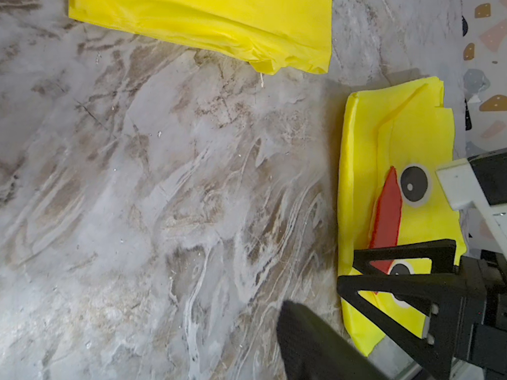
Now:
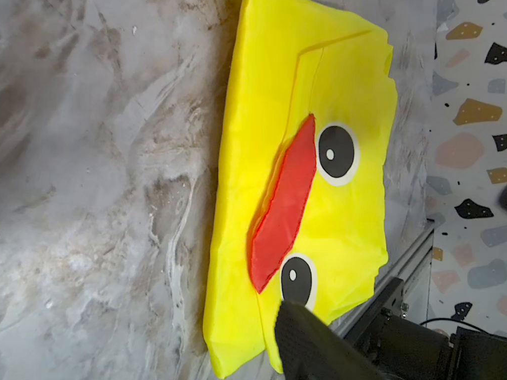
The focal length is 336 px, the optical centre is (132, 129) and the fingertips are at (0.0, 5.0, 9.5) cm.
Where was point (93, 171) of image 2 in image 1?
[125, 241]
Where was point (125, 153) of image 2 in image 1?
[150, 227]
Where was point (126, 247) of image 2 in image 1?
[150, 303]
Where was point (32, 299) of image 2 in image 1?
[76, 339]
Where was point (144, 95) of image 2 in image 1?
[166, 182]
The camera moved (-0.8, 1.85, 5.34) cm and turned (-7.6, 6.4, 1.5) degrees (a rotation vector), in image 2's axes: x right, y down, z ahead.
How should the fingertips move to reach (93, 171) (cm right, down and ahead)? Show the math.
Match in image 1: (125, 241)
Lens distortion: small, but non-square pixels can throw off triangulation
Depth ≈ 14.9 cm
Right of the camera ≈ -1.7 cm
Down from the camera ≈ 1.7 cm
Offset = (right, down, depth) − fingertips = (-1.7, 1.7, 14.9) − (0.0, 5.0, 9.5) = (-1.7, -3.3, 5.4) cm
Would closing now pinch that exact spot? no
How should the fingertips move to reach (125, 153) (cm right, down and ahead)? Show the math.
Match in image 1: (150, 227)
Lens distortion: small, but non-square pixels can throw off triangulation
Depth ≈ 16.0 cm
Right of the camera = (x − centre x) × depth ÷ focal length = (125 − 132) × 16.0 ÷ 336 = -0.3 cm
Down from the camera = (y − centre y) × depth ÷ focal length = (153 − 129) × 16.0 ÷ 336 = 1.1 cm
Offset = (right, down, depth) − fingertips = (-0.3, 1.1, 16.0) − (0.0, 5.0, 9.5) = (-0.3, -3.9, 6.5) cm
Would closing now pinch that exact spot? no
